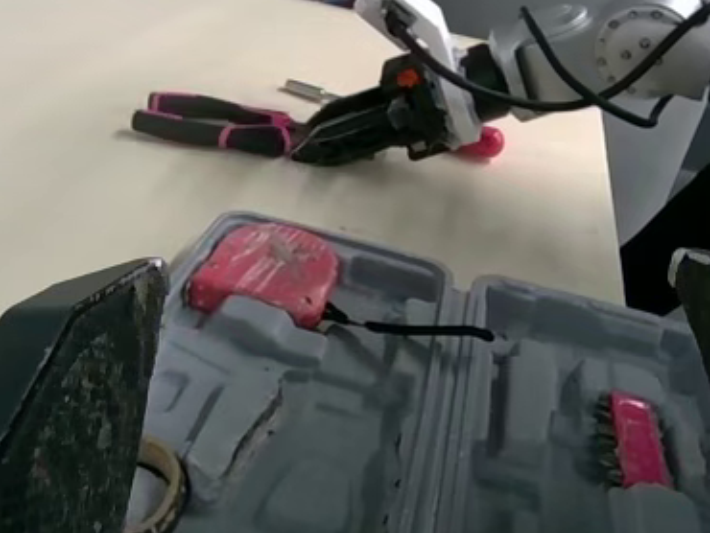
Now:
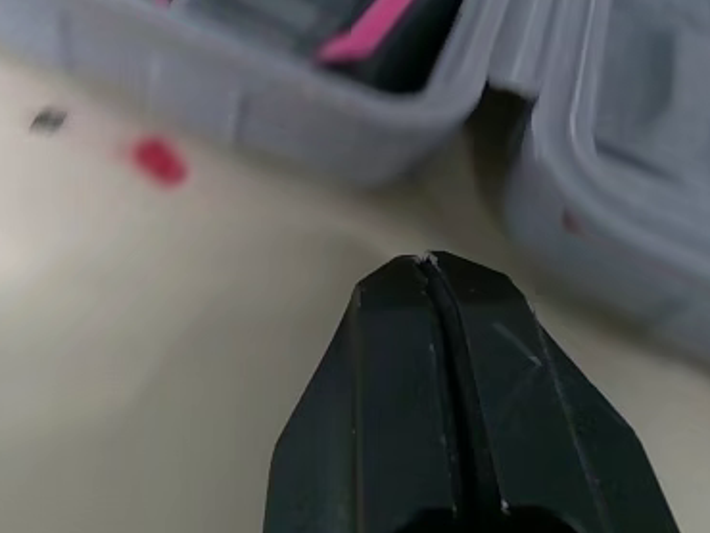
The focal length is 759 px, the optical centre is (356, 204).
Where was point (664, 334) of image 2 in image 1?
out of view
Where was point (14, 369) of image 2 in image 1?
out of view
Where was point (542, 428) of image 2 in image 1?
on the gripper
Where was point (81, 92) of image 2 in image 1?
out of view
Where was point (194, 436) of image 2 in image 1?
out of view
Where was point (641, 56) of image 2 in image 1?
out of view
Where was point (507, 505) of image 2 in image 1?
out of view
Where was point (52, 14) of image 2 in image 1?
out of view
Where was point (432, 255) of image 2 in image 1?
out of view
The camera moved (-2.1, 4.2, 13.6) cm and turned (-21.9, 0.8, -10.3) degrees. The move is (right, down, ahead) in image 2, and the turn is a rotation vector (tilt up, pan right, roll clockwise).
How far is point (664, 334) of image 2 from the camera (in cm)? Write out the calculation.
Same point in image 1: out of view, so can't triangulate
Depth ≈ 10.5 cm
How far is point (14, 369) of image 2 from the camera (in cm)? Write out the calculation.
Same point in image 1: out of view, so can't triangulate
Depth ≈ 8.2 cm
